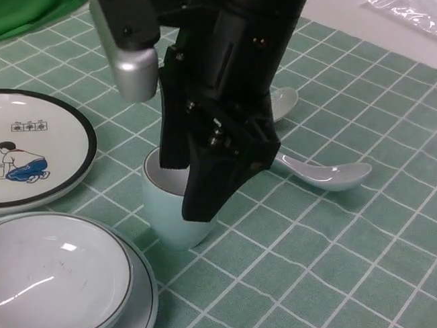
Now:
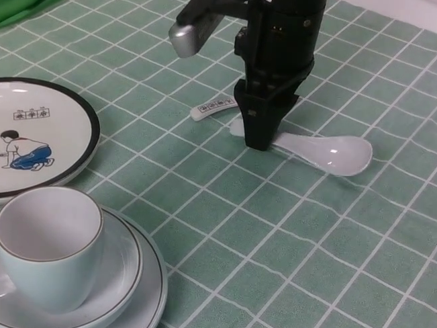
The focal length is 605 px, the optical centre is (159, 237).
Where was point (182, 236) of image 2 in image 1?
[174, 254]
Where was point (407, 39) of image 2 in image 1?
[401, 71]
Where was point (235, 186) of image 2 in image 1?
[229, 208]
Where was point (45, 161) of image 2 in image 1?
[40, 174]
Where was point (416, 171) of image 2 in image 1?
[407, 200]
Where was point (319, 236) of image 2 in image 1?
[309, 261]
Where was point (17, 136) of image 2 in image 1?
[13, 147]
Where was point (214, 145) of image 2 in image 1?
hidden
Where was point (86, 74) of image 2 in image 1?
[85, 90]
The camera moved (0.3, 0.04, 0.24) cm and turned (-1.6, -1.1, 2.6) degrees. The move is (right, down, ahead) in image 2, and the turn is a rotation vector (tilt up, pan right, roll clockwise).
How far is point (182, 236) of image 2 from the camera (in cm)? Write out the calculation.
In image 1: (174, 254)
Lens distortion: small
Without the rotation = (174, 254) rotated by (1.6, 1.1, -2.6) degrees = (186, 236)
Parallax in x = 186 - 182 = 4 px, too small to triangulate
Estimated depth ≈ 52.2 cm
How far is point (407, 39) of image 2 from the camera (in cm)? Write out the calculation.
In image 1: (401, 71)
Lens distortion: small
Without the rotation = (401, 71) rotated by (1.6, 1.1, -2.6) degrees = (408, 40)
Parallax in x = 408 - 407 = 1 px, too small to triangulate
Estimated depth ≈ 76.3 cm
